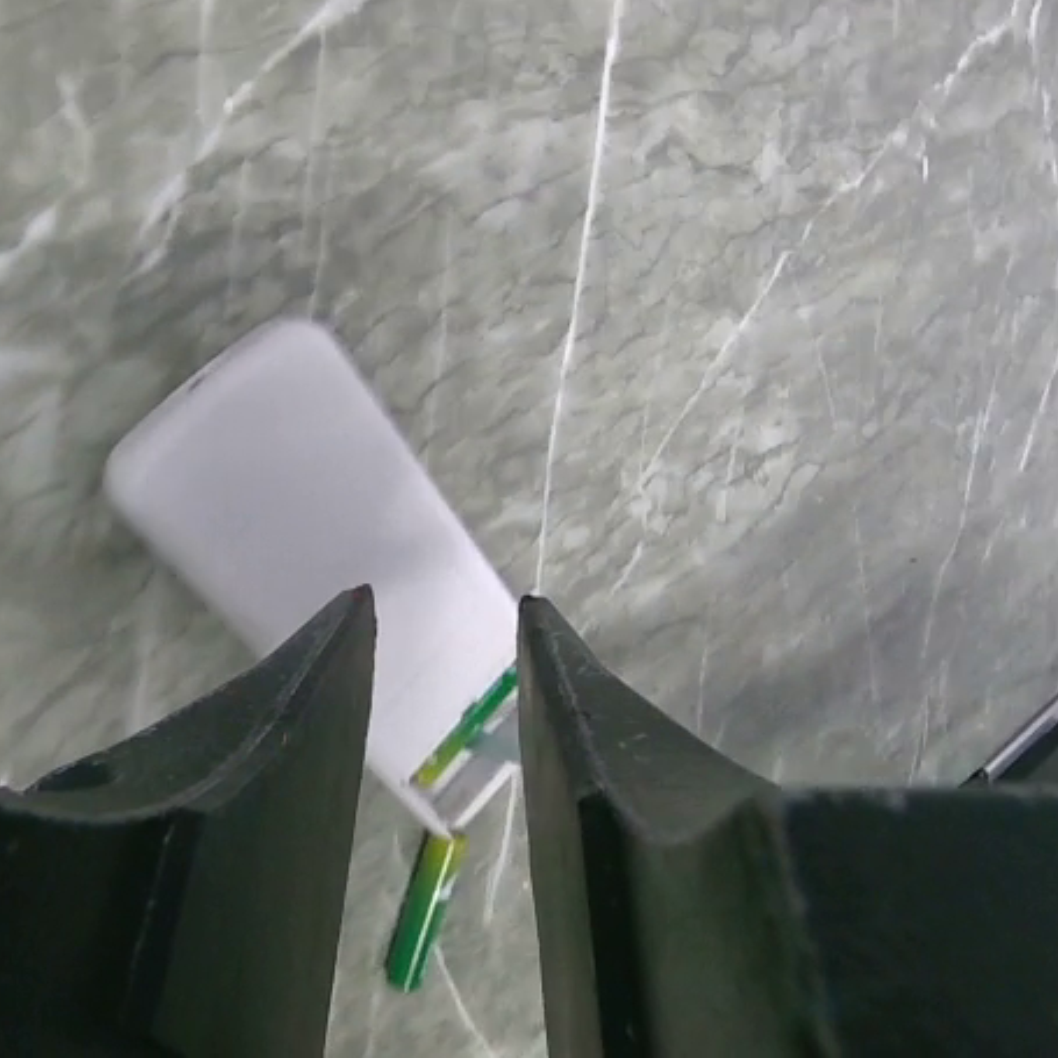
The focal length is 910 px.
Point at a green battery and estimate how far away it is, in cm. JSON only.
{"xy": [440, 859], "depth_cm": 24.2}
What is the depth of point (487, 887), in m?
0.262
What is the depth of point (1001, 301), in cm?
37.2
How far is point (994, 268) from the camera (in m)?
0.366
